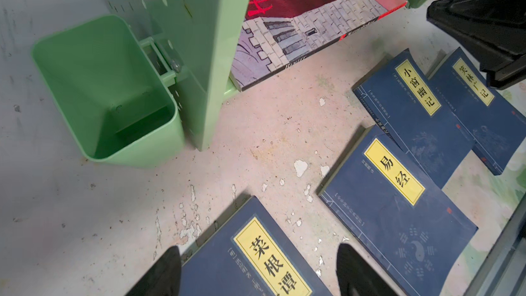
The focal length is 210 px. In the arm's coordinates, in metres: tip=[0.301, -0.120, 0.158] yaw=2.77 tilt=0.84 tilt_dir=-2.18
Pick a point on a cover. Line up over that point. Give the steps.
Cover: at (417, 120)
Where the gripper would land: (221, 231)
Gap right in the picture: about 0.300 m
Gap up in the picture: about 0.144 m
Picture right, in the arm's axes = (cos(yaw), sin(yaw)) = (cos(2.77), sin(2.77)) = (-0.932, 0.363)
Picture up, in the arm's axes = (-sin(yaw), cos(yaw)) = (-0.363, -0.932)
Move = gap right * picture right + gap up * picture up = 0.300 * (-0.932, 0.363) + 0.144 * (-0.363, -0.932) = (-0.332, -0.025) m
New position = tip + move = (0.301, -0.120) + (-0.332, -0.025) = (-0.031, -0.145) m
Length of the move = sqrt((-0.332)^2 + (-0.025)^2) = 0.333 m
Already lined up (within 0.02 m)? 0.333 >= 0.02, so no
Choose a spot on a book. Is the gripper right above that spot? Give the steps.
Book: at (402, 218)
Where the gripper would land: (221, 231)
Gap right in the picture: about 0.234 m
Gap up in the picture: about 0.010 m
Picture right, in the arm's axes = (cos(yaw), sin(yaw)) = (cos(2.77), sin(2.77)) = (-0.932, 0.363)
Picture up, in the arm's axes = (-sin(yaw), cos(yaw)) = (-0.363, -0.932)
Move = gap right * picture right + gap up * picture up = 0.234 * (-0.932, 0.363) + 0.010 * (-0.363, -0.932) = (-0.222, 0.076) m
New position = tip + move = (0.301, -0.120) + (-0.222, 0.076) = (0.079, -0.044) m
Length of the move = sqrt((-0.222)^2 + 0.076^2) = 0.235 m
Lined up (within 0.02 m)? 0.235 >= 0.02, so no
